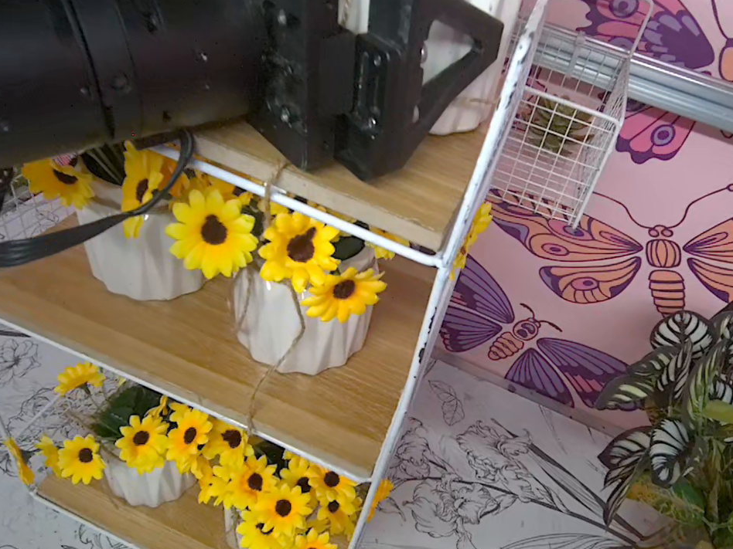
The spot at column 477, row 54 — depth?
21 centimeters
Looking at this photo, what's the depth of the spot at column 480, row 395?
67 centimeters
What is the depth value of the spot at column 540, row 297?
64 centimeters
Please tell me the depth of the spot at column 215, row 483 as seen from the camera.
41 centimeters
